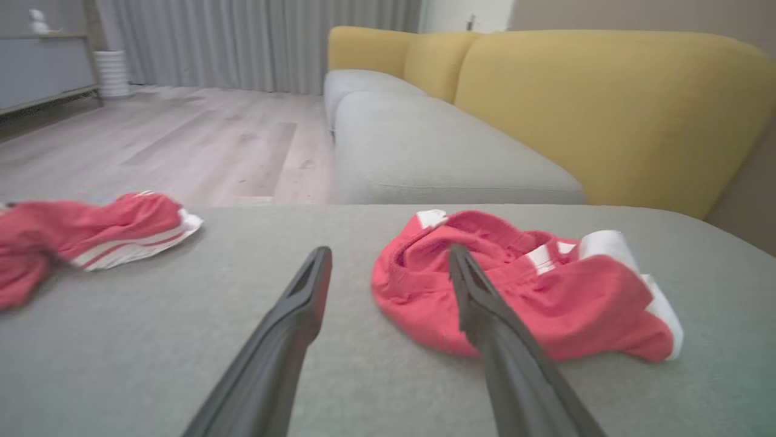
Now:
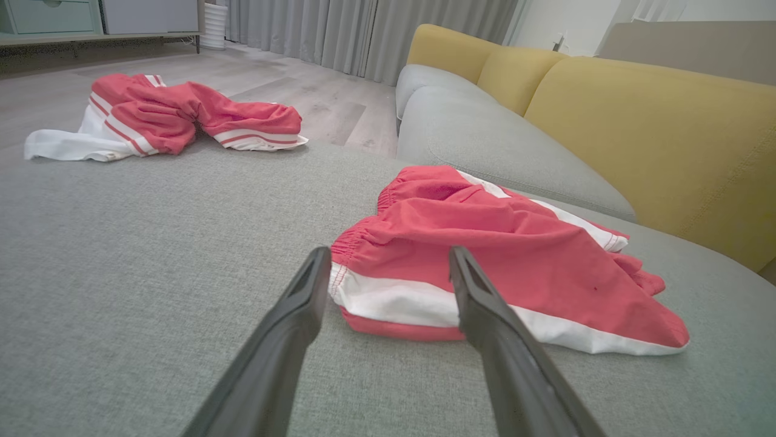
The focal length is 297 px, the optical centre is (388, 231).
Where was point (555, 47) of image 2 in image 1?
[469, 26]
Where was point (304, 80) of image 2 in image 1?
[225, 110]
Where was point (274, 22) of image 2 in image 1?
[179, 54]
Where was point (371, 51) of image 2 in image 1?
[291, 64]
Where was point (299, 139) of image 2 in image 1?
[188, 227]
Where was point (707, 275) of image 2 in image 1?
[672, 257]
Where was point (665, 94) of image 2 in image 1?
[582, 59]
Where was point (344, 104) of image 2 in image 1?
[273, 126]
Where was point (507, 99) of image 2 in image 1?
[435, 89]
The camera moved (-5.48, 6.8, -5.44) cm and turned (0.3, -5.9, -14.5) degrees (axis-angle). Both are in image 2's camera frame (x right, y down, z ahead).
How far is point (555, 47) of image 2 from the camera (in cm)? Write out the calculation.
Match in image 1: (469, 26)
Lens distortion: small
Without the rotation = (469, 26) rotated by (-0.3, 5.9, 14.5) degrees = (554, 51)
Disparity in y = 51 - 47 = 4 px, too small to triangulate
Depth ≈ 200.9 cm
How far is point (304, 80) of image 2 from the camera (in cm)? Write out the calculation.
Match in image 1: (225, 110)
Lens distortion: small
Without the rotation = (225, 110) rotated by (-0.3, 5.9, 14.5) degrees = (296, 85)
Disparity in x = 296 - 304 = -8 px, too small to triangulate
Depth ≈ 251.9 cm
